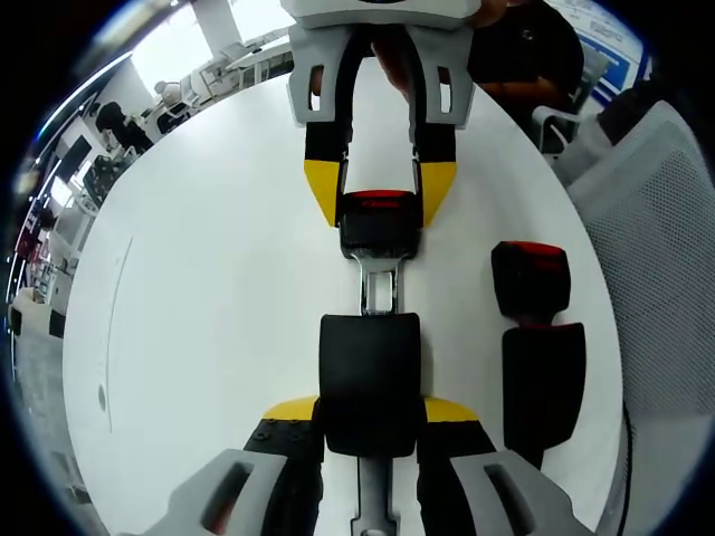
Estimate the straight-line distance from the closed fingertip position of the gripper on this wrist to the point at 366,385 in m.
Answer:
0.022

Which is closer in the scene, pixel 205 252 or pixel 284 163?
pixel 205 252

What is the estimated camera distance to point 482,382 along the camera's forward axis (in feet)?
0.396

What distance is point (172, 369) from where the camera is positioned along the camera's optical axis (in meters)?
0.142

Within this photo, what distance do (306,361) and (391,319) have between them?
63 mm

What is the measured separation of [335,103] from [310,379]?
156mm

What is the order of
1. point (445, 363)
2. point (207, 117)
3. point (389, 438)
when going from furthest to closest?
point (207, 117) → point (445, 363) → point (389, 438)

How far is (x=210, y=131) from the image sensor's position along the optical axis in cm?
28.9

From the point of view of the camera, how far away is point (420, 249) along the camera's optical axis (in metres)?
0.155

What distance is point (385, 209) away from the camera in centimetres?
14.1

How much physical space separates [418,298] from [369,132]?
0.182m

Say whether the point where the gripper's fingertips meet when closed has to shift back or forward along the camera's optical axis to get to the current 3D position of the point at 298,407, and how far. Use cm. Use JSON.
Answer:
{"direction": "back", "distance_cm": 2.7}

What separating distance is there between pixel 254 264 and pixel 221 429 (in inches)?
5.06

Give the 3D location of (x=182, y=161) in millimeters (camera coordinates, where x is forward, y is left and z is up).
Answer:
(263, 310, 206)

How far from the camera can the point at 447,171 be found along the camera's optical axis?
117 millimetres

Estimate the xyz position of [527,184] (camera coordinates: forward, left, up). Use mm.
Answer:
(169, -147, 92)

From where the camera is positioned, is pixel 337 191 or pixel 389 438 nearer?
pixel 389 438

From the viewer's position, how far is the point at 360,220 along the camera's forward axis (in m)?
0.140

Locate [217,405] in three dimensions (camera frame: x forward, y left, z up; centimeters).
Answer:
(12.9, 10.9, -8.8)

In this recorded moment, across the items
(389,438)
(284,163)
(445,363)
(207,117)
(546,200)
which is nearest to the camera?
(389,438)

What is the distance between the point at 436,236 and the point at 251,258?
0.453ft

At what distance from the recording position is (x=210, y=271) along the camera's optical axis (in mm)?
169

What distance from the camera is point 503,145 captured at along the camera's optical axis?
0.191 meters

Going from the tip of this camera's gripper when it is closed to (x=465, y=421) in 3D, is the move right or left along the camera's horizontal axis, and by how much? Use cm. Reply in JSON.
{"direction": "right", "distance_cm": 3.3}

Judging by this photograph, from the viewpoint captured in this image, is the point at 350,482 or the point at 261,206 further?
the point at 261,206

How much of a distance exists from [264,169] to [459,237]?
0.651 feet

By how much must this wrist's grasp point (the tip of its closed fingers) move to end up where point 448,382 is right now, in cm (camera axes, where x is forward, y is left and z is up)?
(0.8, -4.3, 0.2)
